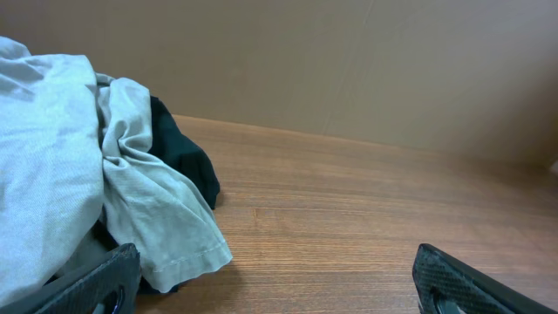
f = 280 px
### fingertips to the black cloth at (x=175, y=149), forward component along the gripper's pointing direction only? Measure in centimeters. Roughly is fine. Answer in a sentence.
Projected onto the approach axis, the distance from the fingertips to the black cloth at (x=175, y=149) comes to 23 cm.

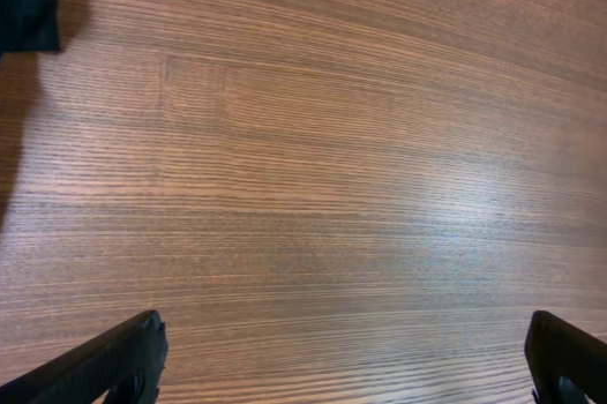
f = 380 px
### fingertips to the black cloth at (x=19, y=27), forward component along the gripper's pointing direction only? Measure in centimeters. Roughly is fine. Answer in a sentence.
Projected onto the approach axis, the distance from the fingertips to the black cloth at (x=19, y=27) comes to 15 cm.

